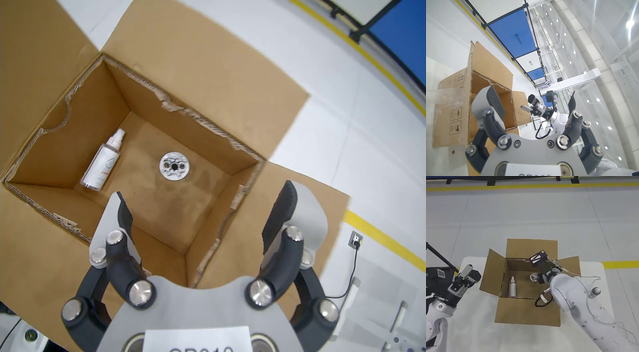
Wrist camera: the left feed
- the spray bottle @ [101, 161] depth: 32.0 cm
- the spray bottle @ [101, 161] length estimate: 13.7 cm
